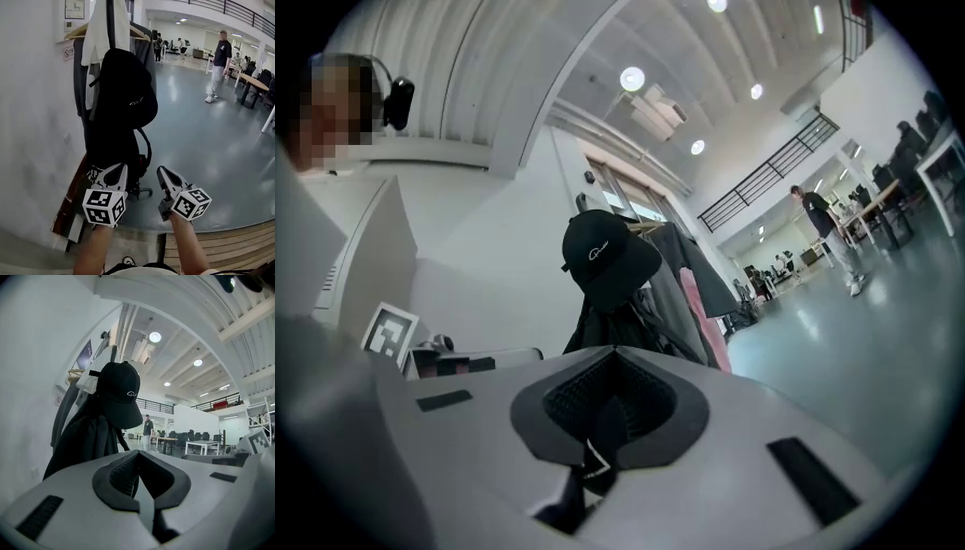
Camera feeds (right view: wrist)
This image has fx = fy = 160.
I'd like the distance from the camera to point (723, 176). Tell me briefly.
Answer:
The camera depth at point (723, 176) is 178.8 in.
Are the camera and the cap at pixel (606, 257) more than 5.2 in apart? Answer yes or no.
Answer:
yes
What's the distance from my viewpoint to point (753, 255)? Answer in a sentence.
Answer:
From where the picture was taken, point (753, 255) is about 215.7 in away.
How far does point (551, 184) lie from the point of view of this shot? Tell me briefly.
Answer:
By my estimate, point (551, 184) is 54.2 in from the camera.
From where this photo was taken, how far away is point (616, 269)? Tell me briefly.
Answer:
In camera coordinates, point (616, 269) has a depth of 11.4 in.
